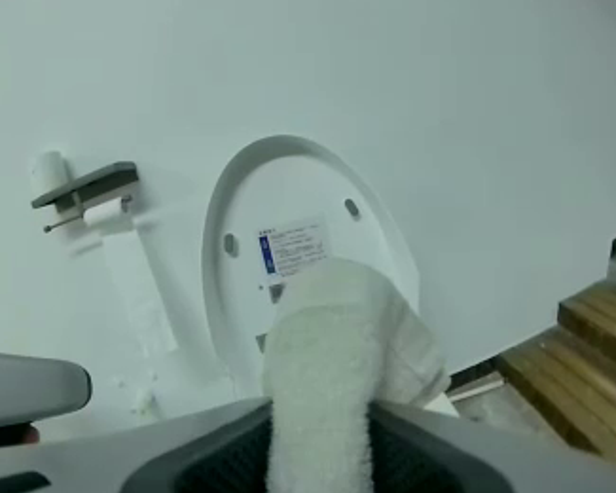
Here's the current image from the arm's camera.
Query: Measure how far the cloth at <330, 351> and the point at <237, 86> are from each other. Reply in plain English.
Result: About 734mm.
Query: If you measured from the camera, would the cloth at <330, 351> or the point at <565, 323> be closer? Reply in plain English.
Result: It looks like the cloth at <330, 351> is nearer.
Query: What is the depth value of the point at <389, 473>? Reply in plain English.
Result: That's 68mm.
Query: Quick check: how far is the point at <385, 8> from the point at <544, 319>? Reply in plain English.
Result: About 1250mm.
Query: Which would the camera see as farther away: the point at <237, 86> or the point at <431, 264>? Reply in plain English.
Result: That would be the point at <431, 264>.
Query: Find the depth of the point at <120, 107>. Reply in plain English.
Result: About 634mm.
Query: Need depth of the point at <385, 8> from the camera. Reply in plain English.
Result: Depth: 633mm.
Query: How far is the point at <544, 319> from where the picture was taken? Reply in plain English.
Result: 946mm.
